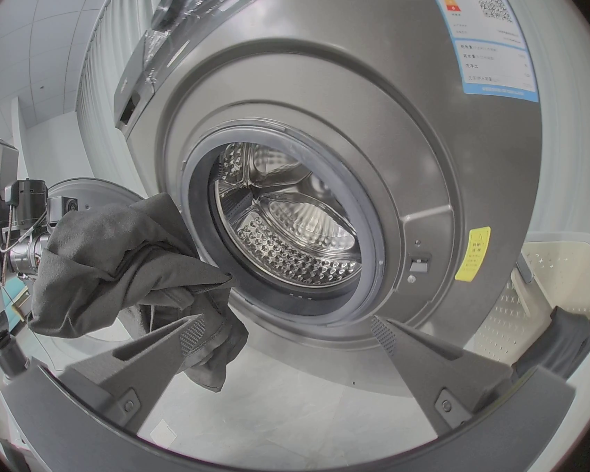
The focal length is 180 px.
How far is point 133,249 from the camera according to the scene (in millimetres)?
115

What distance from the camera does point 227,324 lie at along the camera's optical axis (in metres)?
0.225

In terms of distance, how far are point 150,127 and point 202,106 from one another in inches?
5.21

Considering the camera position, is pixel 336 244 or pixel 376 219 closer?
pixel 376 219

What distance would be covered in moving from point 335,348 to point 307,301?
10.1cm

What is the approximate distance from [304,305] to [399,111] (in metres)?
0.311

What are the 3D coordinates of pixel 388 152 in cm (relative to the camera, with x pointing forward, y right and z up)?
(11.5, 6.9, 6.0)

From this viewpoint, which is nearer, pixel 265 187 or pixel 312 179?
pixel 312 179

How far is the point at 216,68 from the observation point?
123 mm

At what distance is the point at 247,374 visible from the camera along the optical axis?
19.44 inches

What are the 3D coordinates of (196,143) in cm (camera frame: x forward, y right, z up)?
(18.6, -12.0, 11.4)

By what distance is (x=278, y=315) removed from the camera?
0.323 m

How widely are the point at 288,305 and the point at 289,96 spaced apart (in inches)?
12.58

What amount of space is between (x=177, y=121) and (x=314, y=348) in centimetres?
44.7

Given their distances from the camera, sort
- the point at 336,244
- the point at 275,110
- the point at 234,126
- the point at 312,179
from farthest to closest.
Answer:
the point at 336,244 > the point at 312,179 > the point at 234,126 > the point at 275,110

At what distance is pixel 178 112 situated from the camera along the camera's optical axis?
17.2cm

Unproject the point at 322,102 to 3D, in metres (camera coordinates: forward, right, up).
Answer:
(0.115, 0.022, 0.100)

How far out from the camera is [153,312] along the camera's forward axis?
153 millimetres

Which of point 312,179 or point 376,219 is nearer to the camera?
point 376,219

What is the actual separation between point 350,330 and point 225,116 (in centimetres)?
32.2

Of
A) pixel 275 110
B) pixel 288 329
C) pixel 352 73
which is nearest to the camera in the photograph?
pixel 352 73

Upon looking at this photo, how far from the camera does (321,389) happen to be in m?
0.418

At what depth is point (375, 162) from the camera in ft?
0.411
